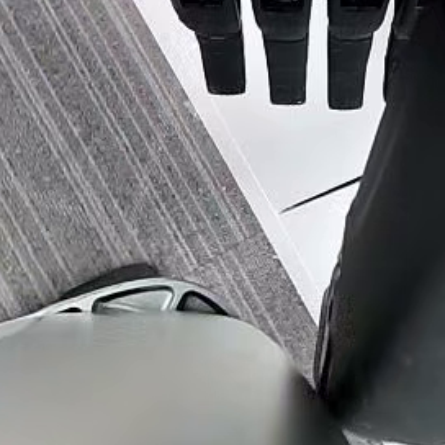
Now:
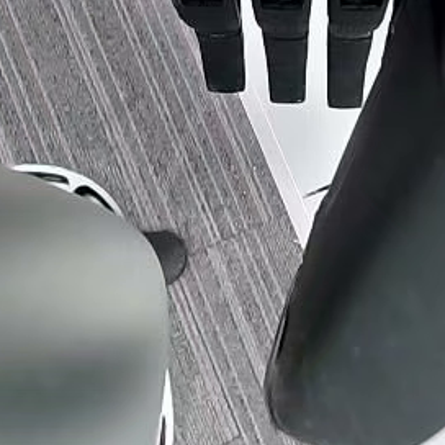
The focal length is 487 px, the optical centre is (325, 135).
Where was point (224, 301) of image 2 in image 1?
hidden
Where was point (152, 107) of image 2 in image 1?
[110, 138]
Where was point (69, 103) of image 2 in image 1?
[20, 145]
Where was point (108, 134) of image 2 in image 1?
[66, 173]
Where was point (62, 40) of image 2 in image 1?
[4, 79]
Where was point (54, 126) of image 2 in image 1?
[7, 171]
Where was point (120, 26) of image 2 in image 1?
[65, 59]
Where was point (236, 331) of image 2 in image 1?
hidden
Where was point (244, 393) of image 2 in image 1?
hidden
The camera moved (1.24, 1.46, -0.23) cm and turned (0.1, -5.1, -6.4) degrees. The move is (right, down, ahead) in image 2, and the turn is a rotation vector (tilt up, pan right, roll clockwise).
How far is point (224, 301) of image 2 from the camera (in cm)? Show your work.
Match in image 1: hidden, so can't triangulate
Estimated depth ~ 58.3 cm
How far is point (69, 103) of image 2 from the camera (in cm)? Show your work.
Match in image 1: (20, 145)
Lens distortion: small
With the camera's turn undone = (20, 145) rotated by (-0.1, 5.1, 6.4) degrees = (78, 115)
Parallax in y = 115 - 103 = 12 px
Pixels from centre = 115 - 135 = -20 px
Depth = (focal length * move down - pixels from centre * move ahead) / parallax = (487 * 1.46 - (-20) * (-0.23)) / 12 = (711.02 - 4.6) / 12 = 706.42 / 12 = 58.9 cm
